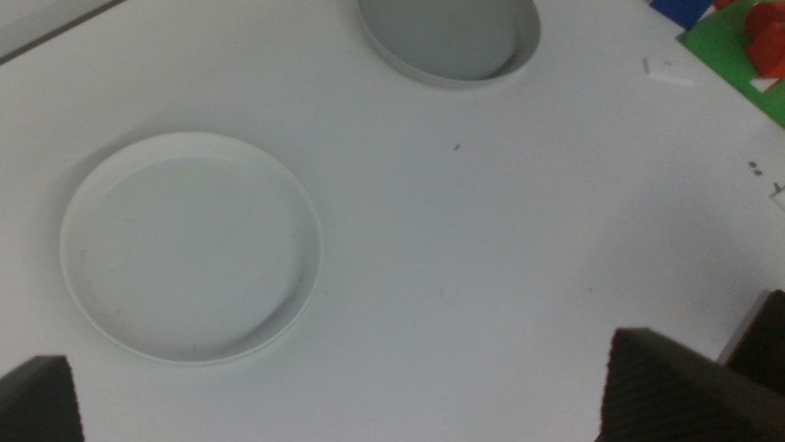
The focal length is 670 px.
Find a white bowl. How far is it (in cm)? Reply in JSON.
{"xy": [190, 248], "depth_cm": 50.5}
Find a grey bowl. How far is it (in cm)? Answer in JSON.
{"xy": [448, 22], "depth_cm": 67.2}
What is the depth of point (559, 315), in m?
0.533
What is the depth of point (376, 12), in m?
0.663
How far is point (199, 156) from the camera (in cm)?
54.7
